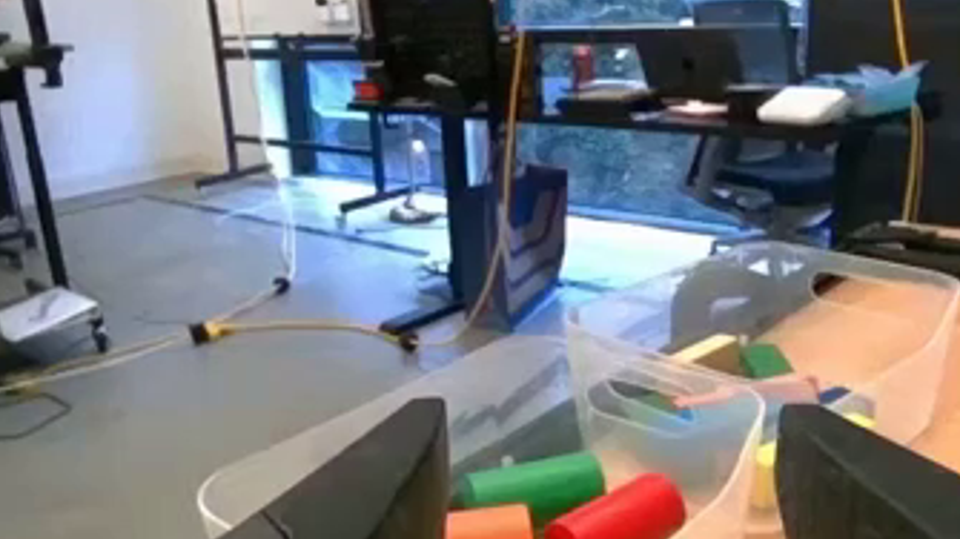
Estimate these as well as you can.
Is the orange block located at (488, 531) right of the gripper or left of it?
The answer is left.
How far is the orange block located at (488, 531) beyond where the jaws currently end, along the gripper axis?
Roughly 22.5 cm ahead of the tips.
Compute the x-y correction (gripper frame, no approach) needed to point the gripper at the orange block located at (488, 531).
The gripper should go 1.8 cm left and 16.7 cm down.
